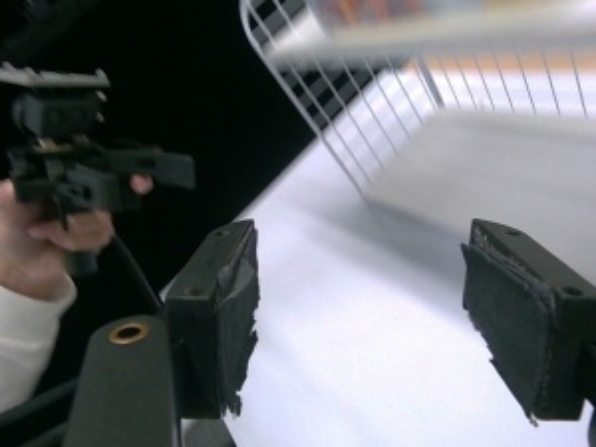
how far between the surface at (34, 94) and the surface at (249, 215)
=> 35.4 cm
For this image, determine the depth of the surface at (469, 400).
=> 28.7 cm
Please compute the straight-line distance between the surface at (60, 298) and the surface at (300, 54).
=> 30.8 cm
